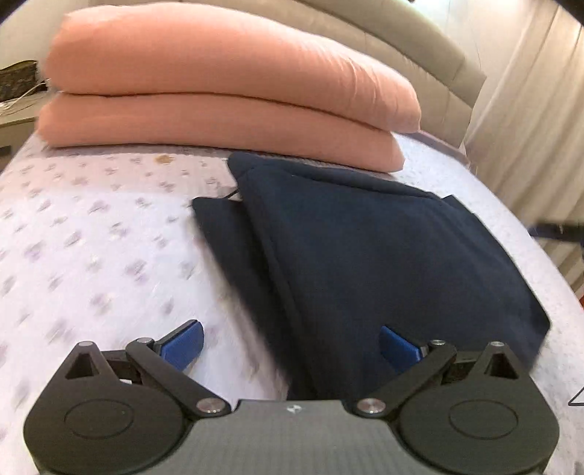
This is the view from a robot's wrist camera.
Order the point at (378, 129) and the point at (416, 80) by distance to the camera: which is closest? Answer in a sentence. From the camera's viewpoint, the closer of the point at (378, 129) and the point at (416, 80) is the point at (378, 129).
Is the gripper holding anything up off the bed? No, nothing is lifted.
For this image, is the camera closer to the point at (115, 92) or not, when compared with the point at (517, 190)? True or false? True
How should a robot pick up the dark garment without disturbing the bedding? Pinch only the garment's fabric at a loose edge and lift gently, without catching the sheet underneath.
Of the point at (137, 57) and the point at (244, 129), which is a longer way from the camera? Answer in a sentence. Comparing how far the point at (137, 57) and the point at (244, 129) are from the camera, the farther is the point at (244, 129).
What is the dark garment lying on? A white patterned bed sheet
Which would the camera see as farther away: the point at (360, 164) or the folded peach duvet at (219, 90)? Answer in a sentence. From the camera's viewpoint, the farther of the point at (360, 164) and the folded peach duvet at (219, 90) is the point at (360, 164).
